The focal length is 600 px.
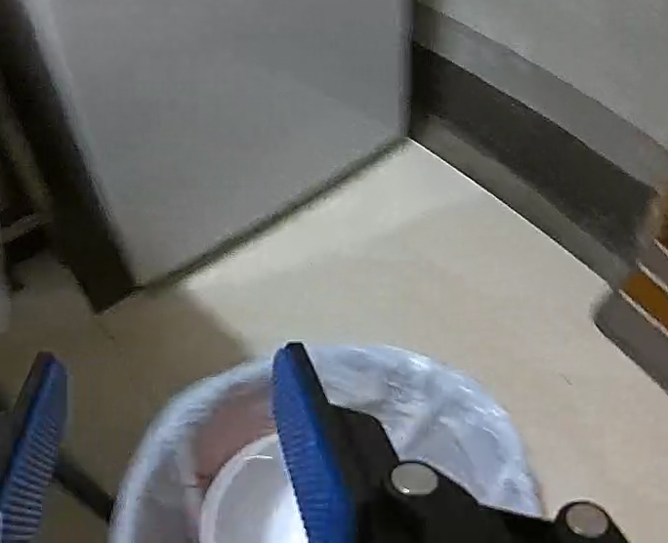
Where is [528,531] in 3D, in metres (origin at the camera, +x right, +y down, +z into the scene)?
(0.031, 0.038, 0.082)

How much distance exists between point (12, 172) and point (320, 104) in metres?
0.444

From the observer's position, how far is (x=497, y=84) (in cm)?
87.8

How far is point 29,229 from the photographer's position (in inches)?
31.84

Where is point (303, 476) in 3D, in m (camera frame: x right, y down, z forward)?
(-0.004, 0.034, 0.097)

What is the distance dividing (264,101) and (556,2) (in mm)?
422

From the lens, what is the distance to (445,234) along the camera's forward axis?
2.884 ft

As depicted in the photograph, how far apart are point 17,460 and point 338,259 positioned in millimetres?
776

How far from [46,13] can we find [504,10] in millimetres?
619

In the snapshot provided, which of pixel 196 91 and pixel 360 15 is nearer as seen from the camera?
pixel 196 91

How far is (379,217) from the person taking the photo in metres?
0.900

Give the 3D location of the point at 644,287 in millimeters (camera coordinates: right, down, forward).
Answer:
(456, 31, 791)

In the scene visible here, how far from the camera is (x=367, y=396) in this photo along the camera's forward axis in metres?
0.440

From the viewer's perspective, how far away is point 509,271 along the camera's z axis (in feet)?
2.745

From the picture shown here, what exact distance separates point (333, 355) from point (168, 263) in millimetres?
440

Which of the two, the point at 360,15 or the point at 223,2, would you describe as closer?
the point at 223,2

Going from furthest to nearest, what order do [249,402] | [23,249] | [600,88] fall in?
[23,249], [600,88], [249,402]

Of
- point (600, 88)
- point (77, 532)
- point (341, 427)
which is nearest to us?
point (341, 427)

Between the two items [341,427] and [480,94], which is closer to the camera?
[341,427]

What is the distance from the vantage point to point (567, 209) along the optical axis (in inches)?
35.33

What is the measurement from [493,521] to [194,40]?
2.038 feet

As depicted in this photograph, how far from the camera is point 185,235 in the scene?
2.564ft

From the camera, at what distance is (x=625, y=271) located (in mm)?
822
